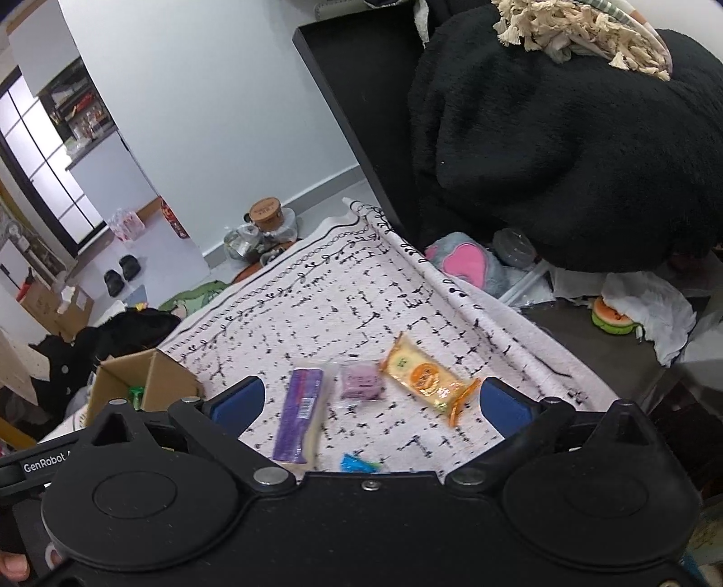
sensor-to-spot at pixel column 380, row 405 distance - 33 cm
true distance the spot at pixel column 300, row 488 to the spot at pixel column 353, row 38 - 44 cm
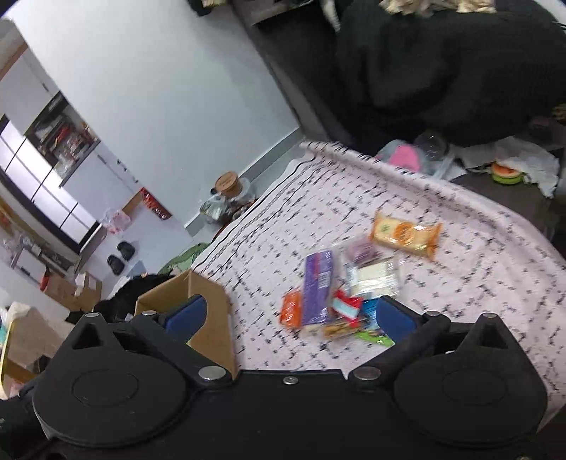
sensor-to-spot at pixel column 305, row 225 distance - 45 cm
true distance the spot at pixel column 114, row 158 to the spot at pixel column 305, row 225 - 235 cm
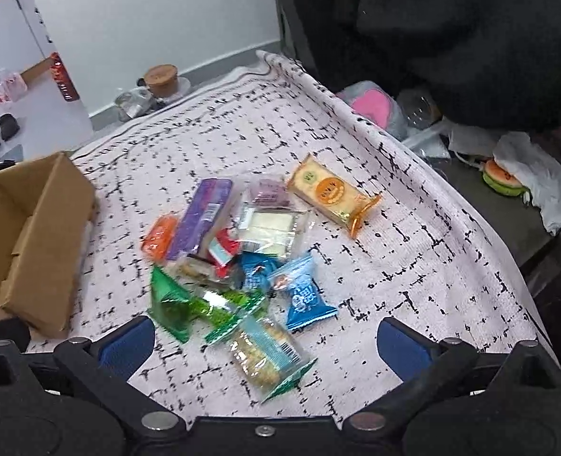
sensor-to-spot at pixel column 223, row 330 distance - 30 cm
true distance the spot at pixel column 223, row 330 to the spot at pixel column 151, row 91 - 123 cm
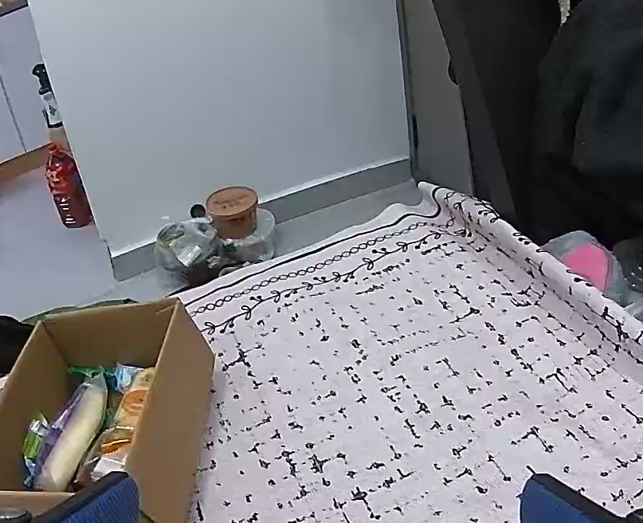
sensor-to-spot at pixel column 388, row 338 distance - 55 cm
true distance the spot at pixel column 243, row 147 to the spot at pixel column 388, row 338 - 115 cm
